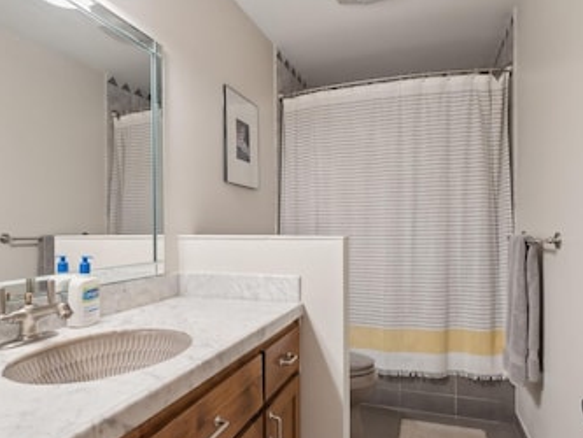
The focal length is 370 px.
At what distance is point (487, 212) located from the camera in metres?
2.08

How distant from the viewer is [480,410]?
2001mm

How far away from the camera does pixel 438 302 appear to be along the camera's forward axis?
2082 millimetres

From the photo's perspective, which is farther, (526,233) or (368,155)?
(368,155)

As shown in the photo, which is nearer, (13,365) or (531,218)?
(13,365)

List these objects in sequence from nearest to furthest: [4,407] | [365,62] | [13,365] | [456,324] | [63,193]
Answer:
[4,407] → [13,365] → [63,193] → [456,324] → [365,62]

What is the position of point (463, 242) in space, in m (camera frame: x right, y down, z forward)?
(0.98, 0.15, 2.10)

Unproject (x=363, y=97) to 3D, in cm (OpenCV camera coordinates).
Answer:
(45, -73, 235)

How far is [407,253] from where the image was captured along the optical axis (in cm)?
217

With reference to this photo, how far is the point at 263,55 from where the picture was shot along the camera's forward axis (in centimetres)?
236

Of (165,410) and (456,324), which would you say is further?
(456,324)

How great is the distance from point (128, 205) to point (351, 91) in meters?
1.60

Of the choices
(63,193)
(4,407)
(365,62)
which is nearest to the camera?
(4,407)

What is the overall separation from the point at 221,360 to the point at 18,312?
49 centimetres

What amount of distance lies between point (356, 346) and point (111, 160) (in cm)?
167

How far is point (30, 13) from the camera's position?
1.03m

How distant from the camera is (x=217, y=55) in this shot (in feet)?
6.07

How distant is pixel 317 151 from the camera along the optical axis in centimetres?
242

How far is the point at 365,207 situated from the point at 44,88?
1695 millimetres

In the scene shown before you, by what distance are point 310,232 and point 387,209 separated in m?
0.50

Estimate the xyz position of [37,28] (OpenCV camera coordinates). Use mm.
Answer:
(-675, -498, 1056)

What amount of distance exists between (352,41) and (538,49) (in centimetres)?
108

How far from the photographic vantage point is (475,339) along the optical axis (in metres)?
2.00
